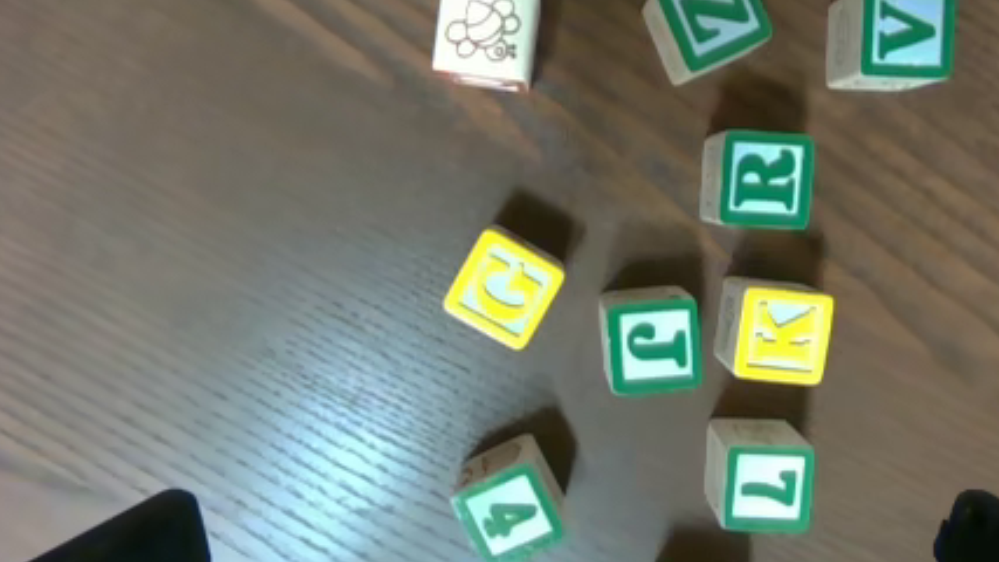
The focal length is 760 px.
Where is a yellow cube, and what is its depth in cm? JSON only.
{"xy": [506, 286], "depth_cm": 24.6}
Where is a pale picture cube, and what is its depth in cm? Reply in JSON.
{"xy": [492, 5], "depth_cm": 23.6}
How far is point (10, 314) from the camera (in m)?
0.271
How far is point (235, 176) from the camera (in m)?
0.269
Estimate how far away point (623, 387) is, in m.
0.250
